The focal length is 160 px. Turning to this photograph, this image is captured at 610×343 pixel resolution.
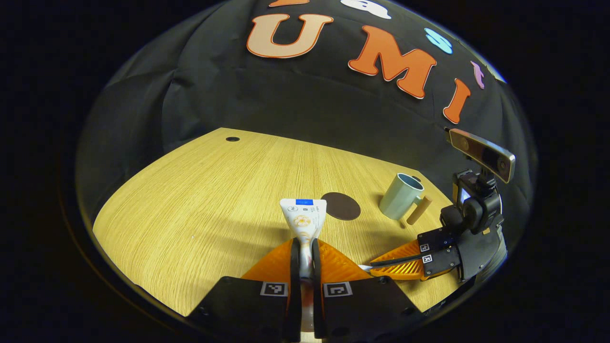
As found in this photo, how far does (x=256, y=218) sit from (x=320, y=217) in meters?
0.199

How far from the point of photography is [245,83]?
0.568 m

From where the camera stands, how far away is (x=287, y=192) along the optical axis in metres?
0.381

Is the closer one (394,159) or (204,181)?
(204,181)

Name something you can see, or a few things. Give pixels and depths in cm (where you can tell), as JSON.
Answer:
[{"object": "dark round coaster", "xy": [340, 206]}, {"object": "toothpaste", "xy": [303, 217], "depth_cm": 12.8}, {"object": "cup", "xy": [400, 196]}]

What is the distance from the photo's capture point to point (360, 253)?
24.3 centimetres

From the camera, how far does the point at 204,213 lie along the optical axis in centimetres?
25.2

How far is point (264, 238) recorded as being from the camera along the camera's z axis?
0.242 metres

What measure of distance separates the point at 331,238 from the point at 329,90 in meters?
0.638

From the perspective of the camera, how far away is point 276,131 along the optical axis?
729 millimetres

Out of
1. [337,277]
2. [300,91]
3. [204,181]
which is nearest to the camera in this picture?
[337,277]

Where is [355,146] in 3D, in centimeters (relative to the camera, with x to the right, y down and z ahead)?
(26.4, -14.6, 75.6)

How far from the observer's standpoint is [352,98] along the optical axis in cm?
59.9

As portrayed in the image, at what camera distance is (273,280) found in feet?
0.220

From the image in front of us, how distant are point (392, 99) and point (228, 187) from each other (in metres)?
0.775

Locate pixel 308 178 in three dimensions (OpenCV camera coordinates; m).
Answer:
(0.009, 0.025, 0.463)

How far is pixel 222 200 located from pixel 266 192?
11.1 centimetres
